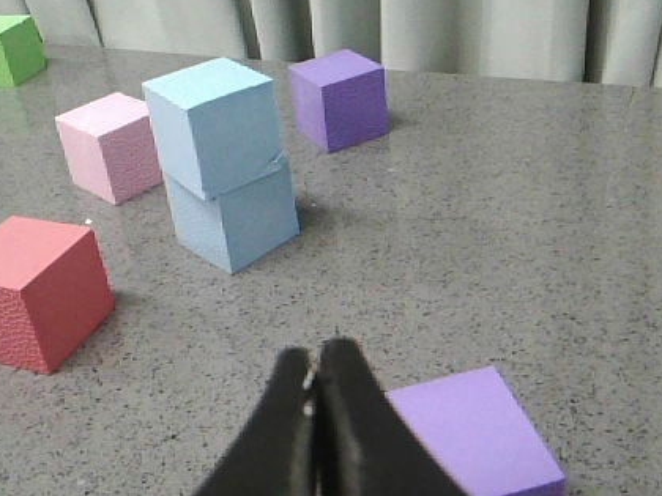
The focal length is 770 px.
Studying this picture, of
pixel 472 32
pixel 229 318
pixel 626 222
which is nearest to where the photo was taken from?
pixel 229 318

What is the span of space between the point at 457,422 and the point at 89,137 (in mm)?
377

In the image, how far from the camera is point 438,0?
0.743 meters

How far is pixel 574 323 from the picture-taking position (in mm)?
437

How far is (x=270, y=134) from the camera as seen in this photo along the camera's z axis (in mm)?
476

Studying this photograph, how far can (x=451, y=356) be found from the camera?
0.424m

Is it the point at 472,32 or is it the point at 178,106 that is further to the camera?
the point at 472,32

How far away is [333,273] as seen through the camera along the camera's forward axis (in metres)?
0.495

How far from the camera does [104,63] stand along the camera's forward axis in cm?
86.3

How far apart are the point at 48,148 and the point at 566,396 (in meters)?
0.501

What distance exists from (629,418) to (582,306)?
84 millimetres

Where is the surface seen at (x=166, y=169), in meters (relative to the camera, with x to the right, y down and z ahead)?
(-0.106, -0.051, 0.496)

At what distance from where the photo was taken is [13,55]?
0.817 meters

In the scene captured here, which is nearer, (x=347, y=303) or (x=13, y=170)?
(x=347, y=303)

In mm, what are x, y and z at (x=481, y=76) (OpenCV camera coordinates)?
(144, -164, 737)

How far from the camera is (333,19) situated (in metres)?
0.792

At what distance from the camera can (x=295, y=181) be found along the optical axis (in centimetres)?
59.9

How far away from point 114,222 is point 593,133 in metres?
0.380

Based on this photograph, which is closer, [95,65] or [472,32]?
[472,32]

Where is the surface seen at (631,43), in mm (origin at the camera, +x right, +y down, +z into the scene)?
(260, -178, 672)

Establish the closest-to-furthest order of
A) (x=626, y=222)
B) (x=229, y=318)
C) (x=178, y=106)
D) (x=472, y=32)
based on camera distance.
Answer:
(x=178, y=106) → (x=229, y=318) → (x=626, y=222) → (x=472, y=32)

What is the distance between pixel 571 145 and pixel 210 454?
378 mm

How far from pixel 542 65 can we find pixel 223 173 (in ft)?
1.251
